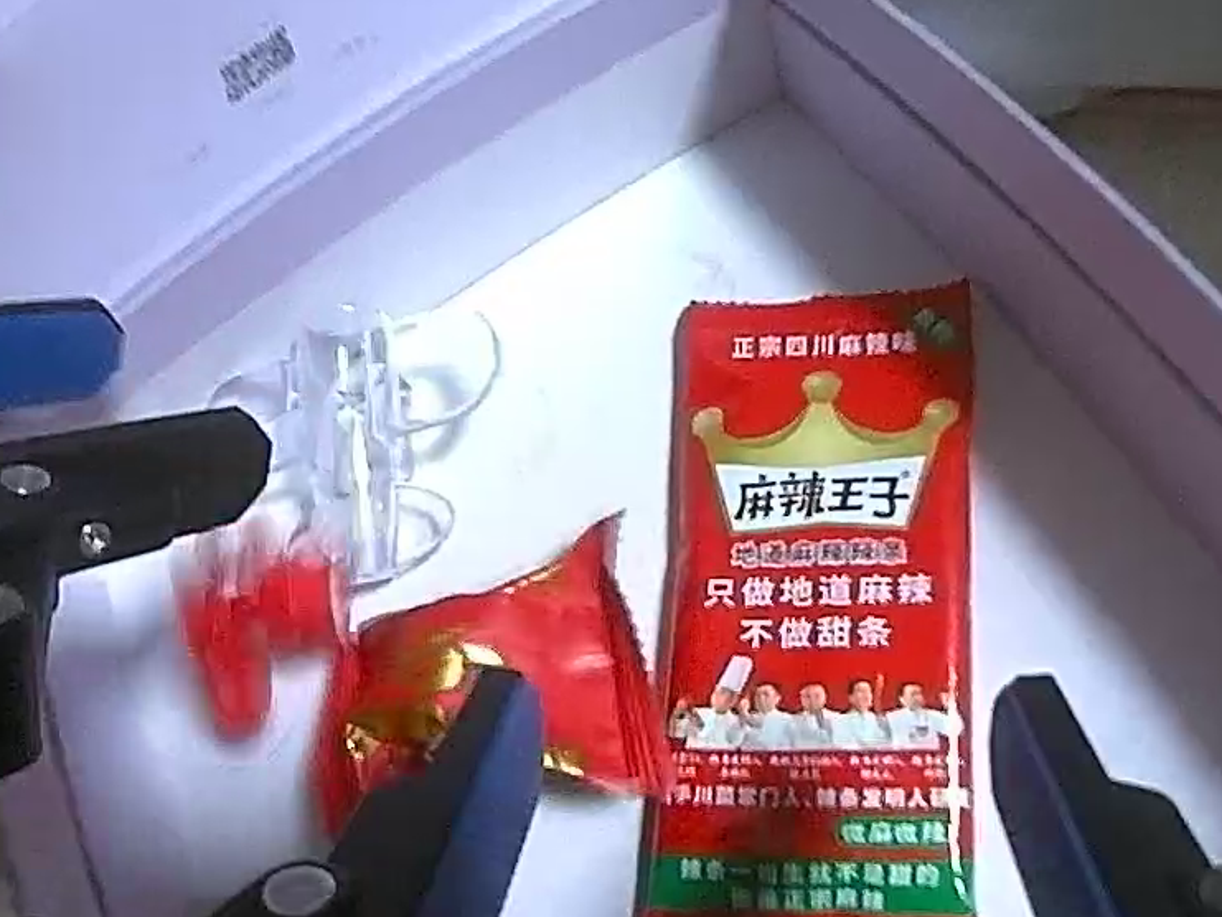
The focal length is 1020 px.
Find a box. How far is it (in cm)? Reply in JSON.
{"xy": [360, 12], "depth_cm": 20.8}
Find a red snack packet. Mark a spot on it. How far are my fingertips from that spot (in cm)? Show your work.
Where the fingertips would meet: at (767, 678), depth ~ 12.9 cm
Red snack packet: at (810, 823), depth ~ 16.3 cm
Forward = object depth - fingertip depth = 16.3 - 12.9 = 3.4 cm
Right of the fingertips ~ 0.8 cm
Down from the fingertips ~ 3.6 cm
Total distance = sqrt(forward**2 + right**2 + down**2) = sqrt(3.4**2 + 0.8**2 + 3.6**2) = 5.0 cm
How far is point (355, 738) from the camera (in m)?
0.172
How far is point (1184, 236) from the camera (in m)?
0.221
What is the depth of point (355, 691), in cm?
17.7
